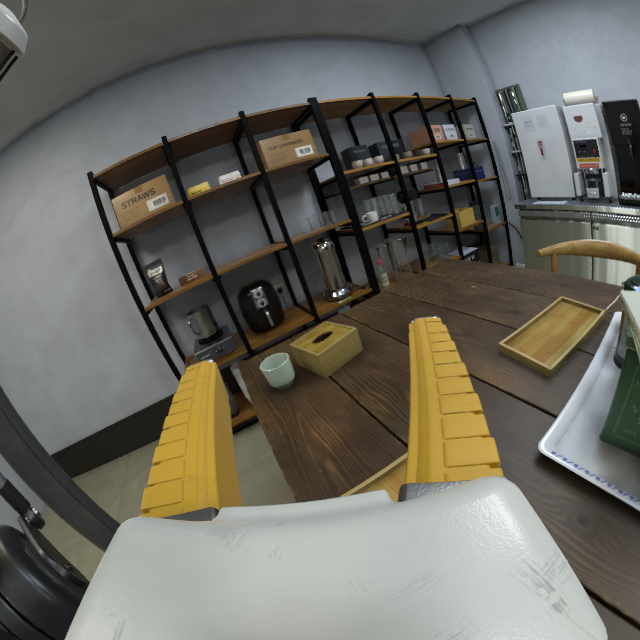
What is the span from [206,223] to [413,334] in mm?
1938

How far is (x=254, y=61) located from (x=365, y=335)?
2.246 metres

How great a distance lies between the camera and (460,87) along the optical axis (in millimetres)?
2014

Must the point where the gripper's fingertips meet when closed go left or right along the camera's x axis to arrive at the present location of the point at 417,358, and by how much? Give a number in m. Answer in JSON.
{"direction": "right", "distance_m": 0.044}

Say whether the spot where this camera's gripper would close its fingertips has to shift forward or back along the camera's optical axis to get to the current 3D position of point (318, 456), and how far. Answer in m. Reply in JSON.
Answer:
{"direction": "forward", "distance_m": 0.319}

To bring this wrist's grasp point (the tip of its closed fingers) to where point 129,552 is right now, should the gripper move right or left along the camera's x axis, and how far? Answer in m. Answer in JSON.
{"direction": "left", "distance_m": 0.033}

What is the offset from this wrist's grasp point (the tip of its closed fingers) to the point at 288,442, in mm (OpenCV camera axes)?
(-60, 223, 377)

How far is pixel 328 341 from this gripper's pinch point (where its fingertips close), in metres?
0.573

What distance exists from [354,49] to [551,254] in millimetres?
2451

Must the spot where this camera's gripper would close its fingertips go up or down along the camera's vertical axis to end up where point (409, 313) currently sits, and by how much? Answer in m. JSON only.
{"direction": "up", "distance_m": 0.045}

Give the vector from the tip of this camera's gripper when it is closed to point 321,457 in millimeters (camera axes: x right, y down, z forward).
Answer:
(6, 225, 315)

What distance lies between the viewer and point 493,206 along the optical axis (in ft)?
7.640

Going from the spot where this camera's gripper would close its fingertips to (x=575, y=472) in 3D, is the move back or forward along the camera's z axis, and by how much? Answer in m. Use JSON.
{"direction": "forward", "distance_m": 0.071}

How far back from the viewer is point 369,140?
2.076 metres

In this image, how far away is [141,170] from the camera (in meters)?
1.377

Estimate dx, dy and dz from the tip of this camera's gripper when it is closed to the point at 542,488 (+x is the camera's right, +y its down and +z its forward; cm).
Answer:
(30.9, 20.7, 9.6)

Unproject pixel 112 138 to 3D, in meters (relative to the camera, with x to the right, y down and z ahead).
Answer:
(-1.422, -1.244, 1.324)

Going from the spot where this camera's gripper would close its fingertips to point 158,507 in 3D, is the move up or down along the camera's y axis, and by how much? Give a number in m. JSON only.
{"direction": "down", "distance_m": 0.026}

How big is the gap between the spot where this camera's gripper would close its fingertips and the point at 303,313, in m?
1.740

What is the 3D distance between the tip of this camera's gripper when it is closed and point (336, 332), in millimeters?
605
